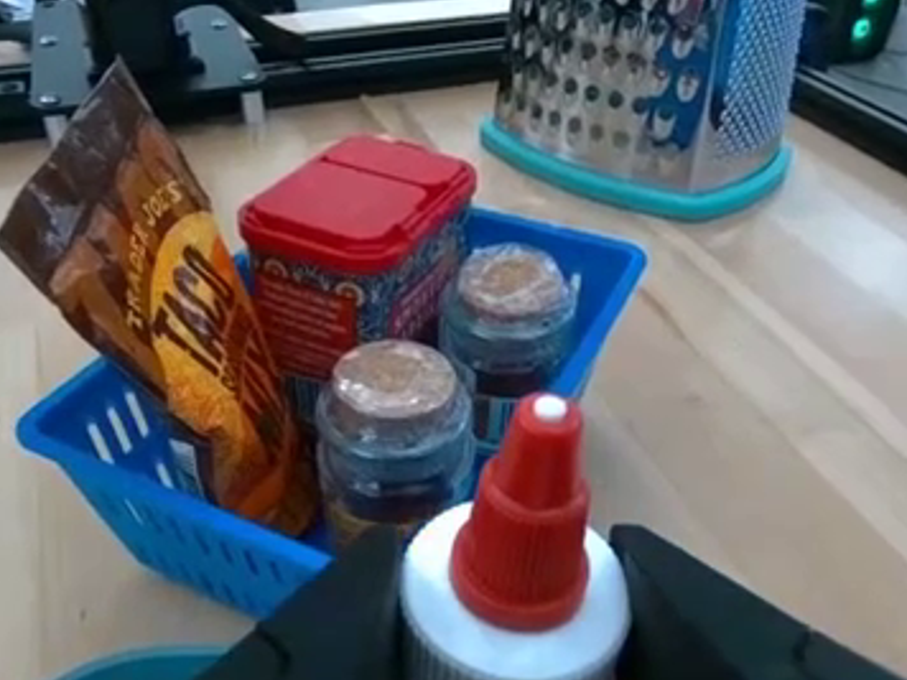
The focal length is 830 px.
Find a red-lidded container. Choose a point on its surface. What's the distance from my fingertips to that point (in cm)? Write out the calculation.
Where the fingertips would meet: at (515, 564), depth: about 10.9 cm
Red-lidded container: at (350, 227), depth: about 21.1 cm
Ahead = object depth - fingertip depth = 21.1 - 10.9 = 10.2 cm
Right of the fingertips: about -3.2 cm
Down from the fingertips: about -6.8 cm
Distance = sqrt(ahead^2 + right^2 + down^2) = sqrt(10.2^2 + (-3.2)^2 + (-6.8)^2) = 12.7 cm
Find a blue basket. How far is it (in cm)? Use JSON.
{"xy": [95, 429], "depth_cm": 21.2}
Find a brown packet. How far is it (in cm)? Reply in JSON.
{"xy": [108, 235], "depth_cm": 16.8}
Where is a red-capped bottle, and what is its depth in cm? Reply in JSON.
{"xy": [515, 604], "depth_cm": 8.8}
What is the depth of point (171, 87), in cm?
45.8
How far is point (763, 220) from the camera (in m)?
0.395
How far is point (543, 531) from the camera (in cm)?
8.3
